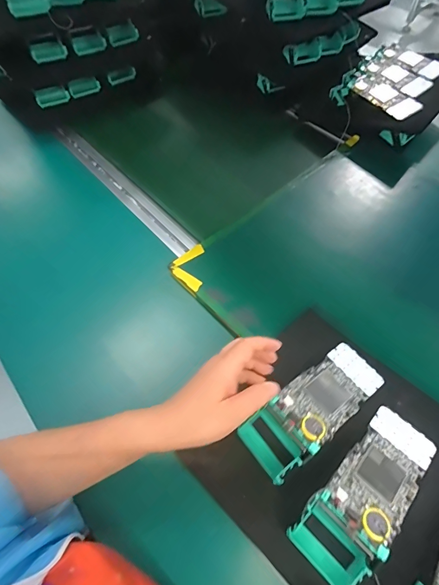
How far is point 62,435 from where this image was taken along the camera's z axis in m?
0.335

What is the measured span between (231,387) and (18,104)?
859 mm

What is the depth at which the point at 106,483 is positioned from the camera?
1.198 ft

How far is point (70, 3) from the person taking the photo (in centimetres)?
68.3

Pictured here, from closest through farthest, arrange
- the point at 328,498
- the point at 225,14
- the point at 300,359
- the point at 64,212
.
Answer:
the point at 328,498, the point at 300,359, the point at 225,14, the point at 64,212

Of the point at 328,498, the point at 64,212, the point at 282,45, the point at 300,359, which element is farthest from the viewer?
the point at 64,212

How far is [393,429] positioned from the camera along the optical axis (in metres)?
0.375

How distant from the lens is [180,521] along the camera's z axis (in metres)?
0.370

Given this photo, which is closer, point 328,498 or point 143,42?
point 328,498

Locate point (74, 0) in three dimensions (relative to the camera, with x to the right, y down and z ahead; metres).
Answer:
(-0.292, -0.590, 0.681)

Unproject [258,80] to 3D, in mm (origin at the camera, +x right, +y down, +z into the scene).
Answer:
(94, -512, 816)

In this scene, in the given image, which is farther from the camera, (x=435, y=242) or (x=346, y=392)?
(x=435, y=242)

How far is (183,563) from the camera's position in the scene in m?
0.358

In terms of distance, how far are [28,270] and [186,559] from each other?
101.8cm

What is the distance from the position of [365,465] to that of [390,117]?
0.626 meters

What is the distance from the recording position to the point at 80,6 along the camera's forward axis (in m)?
0.697

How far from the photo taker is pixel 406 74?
71.9 cm

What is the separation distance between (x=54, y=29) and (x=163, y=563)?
988 mm

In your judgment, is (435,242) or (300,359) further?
(435,242)

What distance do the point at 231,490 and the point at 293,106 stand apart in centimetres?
80.5

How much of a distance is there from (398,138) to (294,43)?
333 millimetres

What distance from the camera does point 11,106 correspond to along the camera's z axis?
82.4 cm

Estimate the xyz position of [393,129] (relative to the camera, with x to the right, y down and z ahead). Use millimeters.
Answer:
(340, -319, 659)
